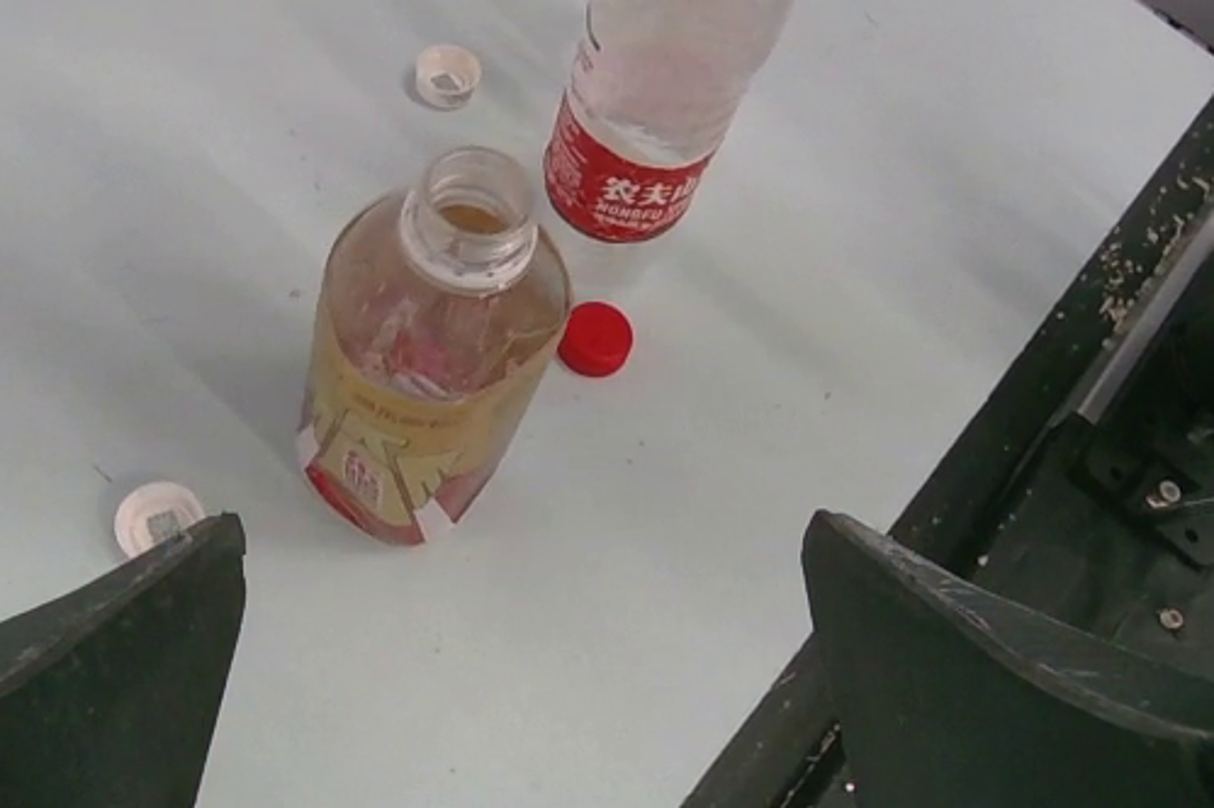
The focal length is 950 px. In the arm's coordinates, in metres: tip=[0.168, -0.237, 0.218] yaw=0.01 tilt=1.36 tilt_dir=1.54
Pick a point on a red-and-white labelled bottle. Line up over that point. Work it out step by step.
Red-and-white labelled bottle: pixel (687, 42)
Going straight down, the gripper lands at: (432, 746)
Error right in the picture: about 0.063 m
Error up in the picture: about 0.195 m
Picture right, in the arm's axes = (cos(yaw), sin(yaw)) = (cos(0.01), sin(0.01)) = (1.000, 0.010)
Picture up, in the arm's axes = (-sin(yaw), cos(yaw)) = (-0.010, 1.000)
Move = error right * picture right + error up * picture up = 0.063 * (1.000, 0.010) + 0.195 * (-0.010, 1.000) = (0.061, 0.196) m
New position = tip + move = (0.168, -0.237) + (0.061, 0.196) = (0.229, -0.041) m
Length of the move = sqrt(0.061^2 + 0.196^2) = 0.205 m
Lined up before the move (within 0.02 m)? 0.205 >= 0.02, so no
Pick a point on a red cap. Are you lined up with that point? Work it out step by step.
Red cap: pixel (597, 341)
Going straight down, the gripper lands at: (432, 746)
Error right in the picture: about 0.062 m
Error up in the picture: about 0.162 m
Picture right, in the arm's axes = (cos(yaw), sin(yaw)) = (cos(0.01), sin(0.01)) = (1.000, 0.010)
Picture up, in the arm's axes = (-sin(yaw), cos(yaw)) = (-0.010, 1.000)
Move = error right * picture right + error up * picture up = 0.062 * (1.000, 0.010) + 0.162 * (-0.010, 1.000) = (0.060, 0.163) m
New position = tip + move = (0.168, -0.237) + (0.060, 0.163) = (0.228, -0.074) m
Length of the move = sqrt(0.060^2 + 0.163^2) = 0.174 m
Lined up (within 0.02 m)? 0.174 >= 0.02, so no
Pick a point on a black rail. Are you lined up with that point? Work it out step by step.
Black rail: pixel (1113, 395)
Going straight down, the gripper lands at: (432, 746)
Error right in the picture: about 0.312 m
Error up in the picture: about 0.160 m
Picture right, in the arm's axes = (cos(yaw), sin(yaw)) = (cos(0.01), sin(0.01)) = (1.000, 0.010)
Picture up, in the arm's axes = (-sin(yaw), cos(yaw)) = (-0.010, 1.000)
Move = error right * picture right + error up * picture up = 0.312 * (1.000, 0.010) + 0.160 * (-0.010, 1.000) = (0.310, 0.163) m
New position = tip + move = (0.168, -0.237) + (0.310, 0.163) = (0.478, -0.074) m
Length of the move = sqrt(0.310^2 + 0.163^2) = 0.350 m
Lined up (within 0.02 m)? 0.350 >= 0.02, so no
